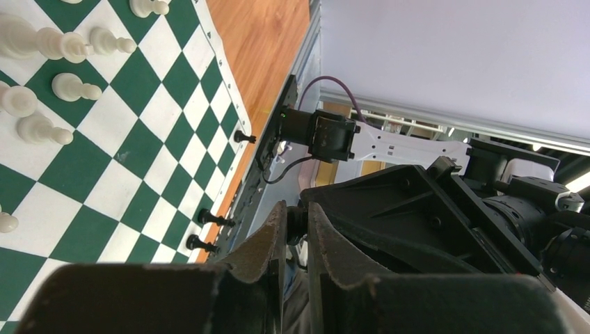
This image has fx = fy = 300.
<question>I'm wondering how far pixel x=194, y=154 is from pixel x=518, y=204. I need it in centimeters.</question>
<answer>30.0 cm.</answer>
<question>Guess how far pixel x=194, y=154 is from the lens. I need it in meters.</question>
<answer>0.323 m.</answer>
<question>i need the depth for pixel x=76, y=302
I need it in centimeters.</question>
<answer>3.1 cm.</answer>
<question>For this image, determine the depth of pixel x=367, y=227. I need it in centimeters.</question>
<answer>15.8 cm.</answer>
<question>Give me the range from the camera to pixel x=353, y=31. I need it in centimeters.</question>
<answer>71.8 cm.</answer>
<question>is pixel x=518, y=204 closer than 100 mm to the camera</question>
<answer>No.</answer>
